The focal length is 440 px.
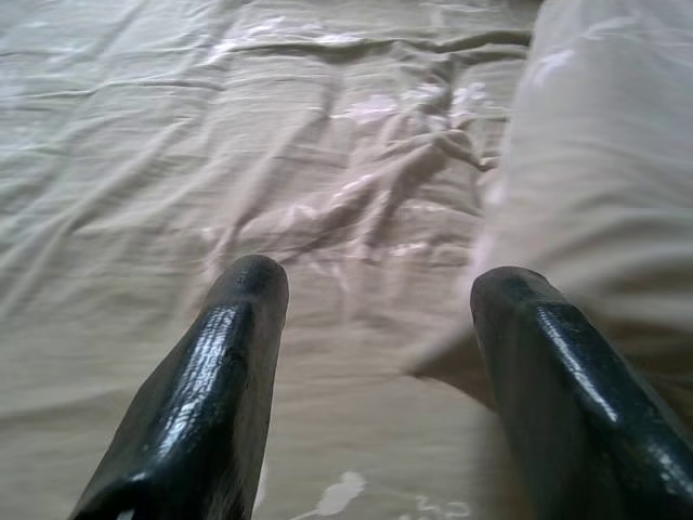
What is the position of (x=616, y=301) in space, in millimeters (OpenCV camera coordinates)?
(136, 22, 221)

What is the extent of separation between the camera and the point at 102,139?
0.453 metres

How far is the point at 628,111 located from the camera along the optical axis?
33.5 cm

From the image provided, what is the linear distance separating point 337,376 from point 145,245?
198 millimetres

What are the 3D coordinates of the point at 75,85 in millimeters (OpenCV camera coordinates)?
(-324, -205, 511)

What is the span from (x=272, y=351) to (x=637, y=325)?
204 millimetres

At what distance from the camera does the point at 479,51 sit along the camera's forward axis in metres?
0.587

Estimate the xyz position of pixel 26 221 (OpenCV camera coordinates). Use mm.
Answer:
(-281, -32, 377)

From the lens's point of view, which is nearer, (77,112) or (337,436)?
(337,436)

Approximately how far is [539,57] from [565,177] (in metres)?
0.231

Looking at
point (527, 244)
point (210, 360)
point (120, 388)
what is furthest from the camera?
point (120, 388)

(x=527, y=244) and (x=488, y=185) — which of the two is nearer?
(x=527, y=244)

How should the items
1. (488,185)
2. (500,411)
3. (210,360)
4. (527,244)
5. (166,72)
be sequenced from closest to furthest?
(210,360), (500,411), (527,244), (488,185), (166,72)

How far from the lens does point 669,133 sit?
1.020 ft

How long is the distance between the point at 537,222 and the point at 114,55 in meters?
0.562

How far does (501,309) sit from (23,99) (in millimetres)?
597

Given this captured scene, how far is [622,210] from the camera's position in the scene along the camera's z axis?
0.256 meters

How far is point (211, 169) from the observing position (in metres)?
0.429

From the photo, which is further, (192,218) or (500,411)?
(192,218)

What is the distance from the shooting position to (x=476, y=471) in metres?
0.267

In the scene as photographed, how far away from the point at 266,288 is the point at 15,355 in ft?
1.033

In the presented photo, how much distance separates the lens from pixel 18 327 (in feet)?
1.040

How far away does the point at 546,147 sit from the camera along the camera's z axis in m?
0.317
